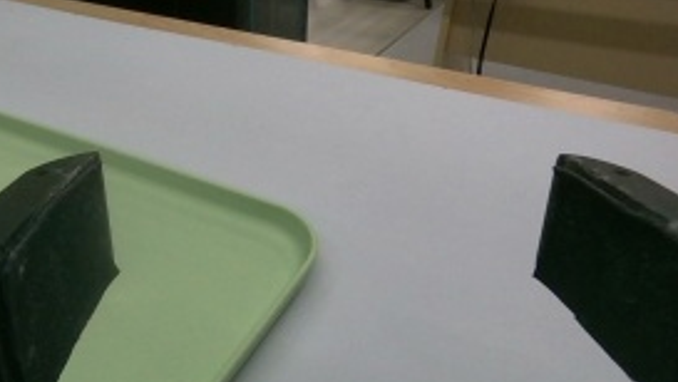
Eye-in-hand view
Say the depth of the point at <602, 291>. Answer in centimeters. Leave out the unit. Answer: 9.3
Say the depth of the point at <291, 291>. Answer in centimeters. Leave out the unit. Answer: 22.6
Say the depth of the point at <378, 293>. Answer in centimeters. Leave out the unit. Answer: 24.4
